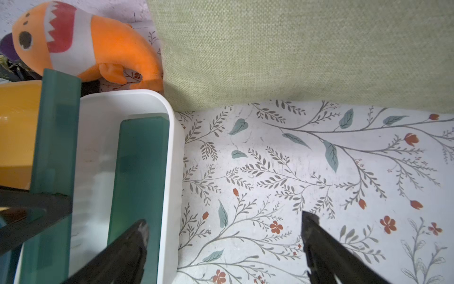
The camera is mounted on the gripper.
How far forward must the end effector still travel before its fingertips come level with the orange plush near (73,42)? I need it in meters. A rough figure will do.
It's 0.19 meters.
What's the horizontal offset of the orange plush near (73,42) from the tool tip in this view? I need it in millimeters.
From here, 218 millimeters left.
